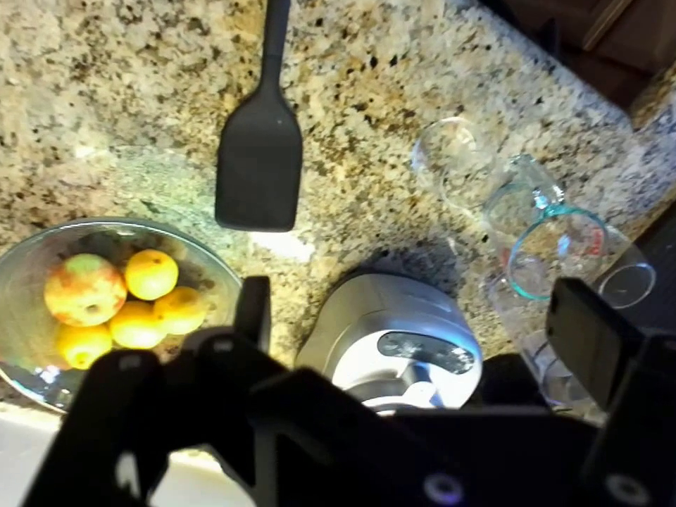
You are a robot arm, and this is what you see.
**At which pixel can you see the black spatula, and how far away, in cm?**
(259, 163), 57.6 centimetres

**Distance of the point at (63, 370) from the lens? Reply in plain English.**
59.0 centimetres.

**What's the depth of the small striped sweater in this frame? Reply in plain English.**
This image doesn't seem to have a small striped sweater in it.

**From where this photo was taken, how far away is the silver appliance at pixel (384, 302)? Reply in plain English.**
Its depth is about 62.0 centimetres.

